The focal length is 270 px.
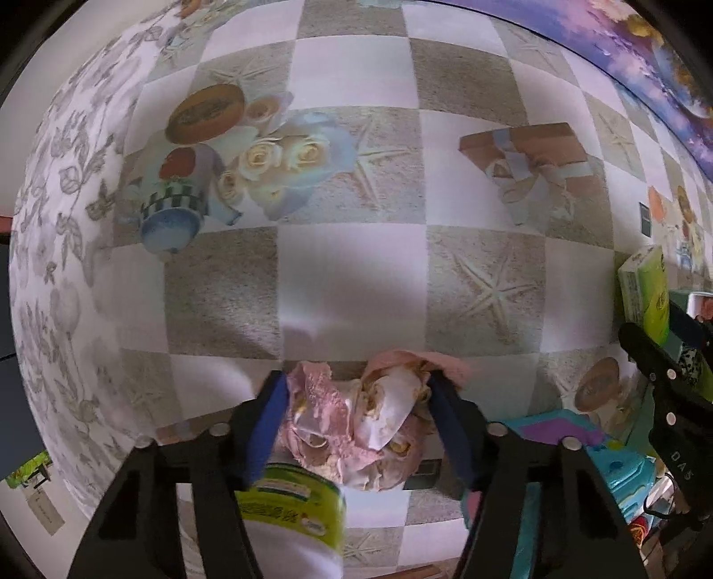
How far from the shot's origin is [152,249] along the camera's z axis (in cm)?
11.7

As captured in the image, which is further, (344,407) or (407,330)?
(407,330)

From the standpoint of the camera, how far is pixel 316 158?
0.365 feet

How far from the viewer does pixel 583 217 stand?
111 mm

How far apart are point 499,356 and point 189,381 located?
0.164 meters

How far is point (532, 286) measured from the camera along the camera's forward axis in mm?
117

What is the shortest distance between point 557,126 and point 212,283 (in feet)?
0.706

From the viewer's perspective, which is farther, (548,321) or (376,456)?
(548,321)

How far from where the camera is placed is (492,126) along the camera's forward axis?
10.7 cm

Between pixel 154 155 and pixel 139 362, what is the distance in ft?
0.408

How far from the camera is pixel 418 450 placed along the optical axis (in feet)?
0.341

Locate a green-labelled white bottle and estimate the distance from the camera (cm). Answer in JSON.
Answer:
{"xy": [290, 525], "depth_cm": 7.7}

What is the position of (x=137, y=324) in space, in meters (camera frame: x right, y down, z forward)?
(-0.128, 0.011, 0.122)

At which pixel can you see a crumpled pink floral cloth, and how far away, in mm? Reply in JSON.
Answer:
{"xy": [356, 428], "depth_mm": 96}

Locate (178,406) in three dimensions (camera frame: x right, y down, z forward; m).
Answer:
(-0.103, 0.059, 0.128)

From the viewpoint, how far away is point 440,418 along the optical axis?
0.093m

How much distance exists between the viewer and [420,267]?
11.7cm

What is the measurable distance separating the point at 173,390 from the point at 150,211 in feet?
0.338

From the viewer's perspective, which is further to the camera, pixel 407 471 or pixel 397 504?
pixel 397 504
